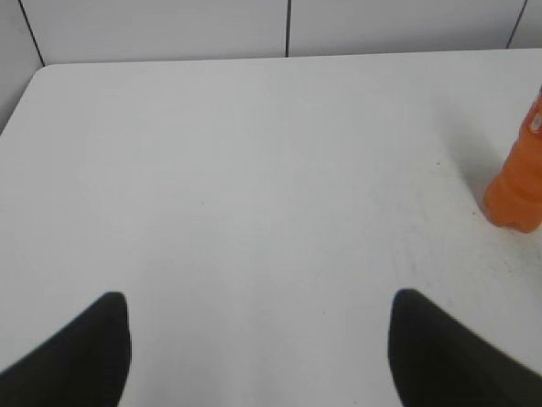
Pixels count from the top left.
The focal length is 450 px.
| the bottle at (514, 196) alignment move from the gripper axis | right: 24.4 cm, then down: 8.2 cm |
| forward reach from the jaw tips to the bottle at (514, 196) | 29.8 cm |
